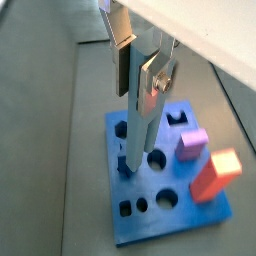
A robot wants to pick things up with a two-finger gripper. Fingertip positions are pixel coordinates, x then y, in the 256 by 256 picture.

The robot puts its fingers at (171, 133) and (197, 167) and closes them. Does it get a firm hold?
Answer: No

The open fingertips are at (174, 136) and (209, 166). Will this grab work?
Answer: No

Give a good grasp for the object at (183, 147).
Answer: [[188, 131], [196, 164]]

